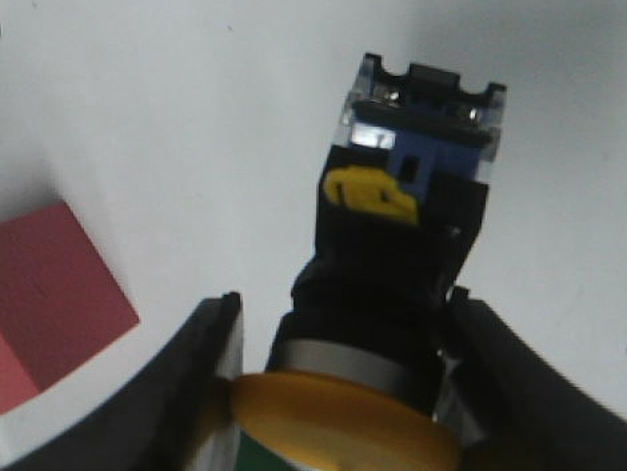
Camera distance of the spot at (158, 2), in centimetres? 23.4 cm.
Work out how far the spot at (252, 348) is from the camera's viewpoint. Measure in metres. 0.263 m.
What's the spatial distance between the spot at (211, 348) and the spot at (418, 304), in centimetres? 3.1 cm.
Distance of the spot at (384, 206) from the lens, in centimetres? 10.2 cm.
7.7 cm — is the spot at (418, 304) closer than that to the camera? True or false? False.
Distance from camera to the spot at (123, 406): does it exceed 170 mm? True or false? False.
